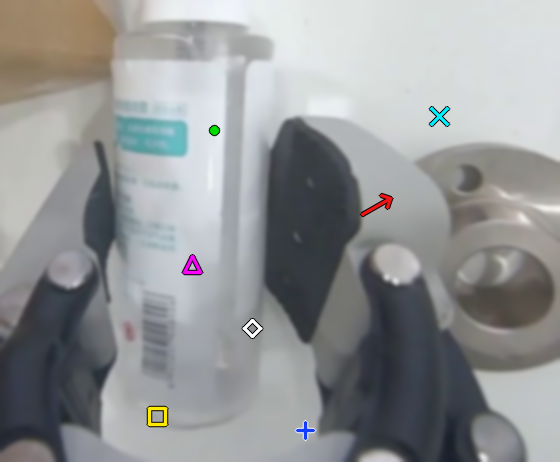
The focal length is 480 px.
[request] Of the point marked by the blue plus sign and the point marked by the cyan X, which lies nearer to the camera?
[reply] the point marked by the cyan X
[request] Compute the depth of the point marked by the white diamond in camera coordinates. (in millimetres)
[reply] 119 millimeters
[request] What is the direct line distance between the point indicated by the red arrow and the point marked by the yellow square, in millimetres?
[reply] 78 millimeters
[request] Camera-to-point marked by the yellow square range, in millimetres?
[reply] 122 millimeters
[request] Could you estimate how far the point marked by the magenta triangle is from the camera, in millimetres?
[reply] 107 millimeters
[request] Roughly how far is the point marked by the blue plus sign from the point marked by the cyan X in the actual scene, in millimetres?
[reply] 101 millimeters
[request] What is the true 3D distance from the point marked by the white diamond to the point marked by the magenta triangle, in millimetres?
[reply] 24 millimeters
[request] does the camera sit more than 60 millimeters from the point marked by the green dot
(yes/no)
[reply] yes
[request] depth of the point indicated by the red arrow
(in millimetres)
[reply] 94 millimeters
